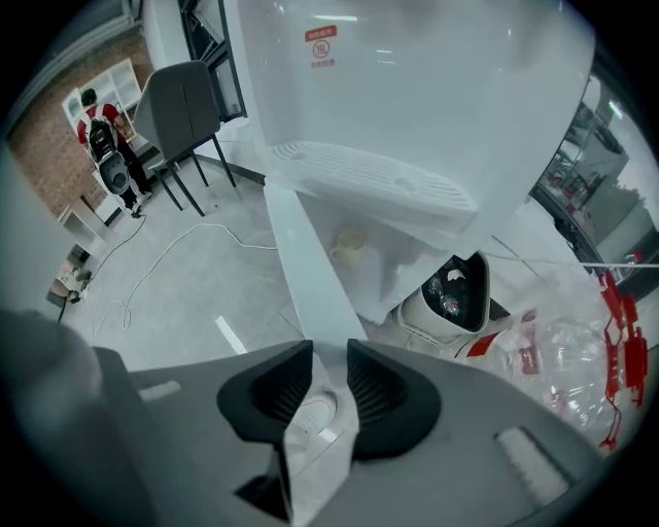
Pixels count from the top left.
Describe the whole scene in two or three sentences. A gripper with black fingertips is in front of a white appliance that looks like a water dispenser, with its lower compartment open. A lined waste bin and clear plastic bottles with red handles are to the right. On the left are a grey chair, cables on the floor, and a person in a red shirt near white shelves and a brick wall.
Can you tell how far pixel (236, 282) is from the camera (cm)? 57.4 cm
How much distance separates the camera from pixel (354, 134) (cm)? 12.8 cm
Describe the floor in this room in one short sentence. The floor is smooth, light grey and slightly shiny.
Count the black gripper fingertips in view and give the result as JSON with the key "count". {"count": 2}
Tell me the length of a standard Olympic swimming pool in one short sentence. A standard Olympic swimming pool is 50 metres long.
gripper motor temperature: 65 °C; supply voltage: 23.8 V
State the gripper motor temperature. 65 °C
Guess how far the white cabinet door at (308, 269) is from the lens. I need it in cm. 13.7 cm
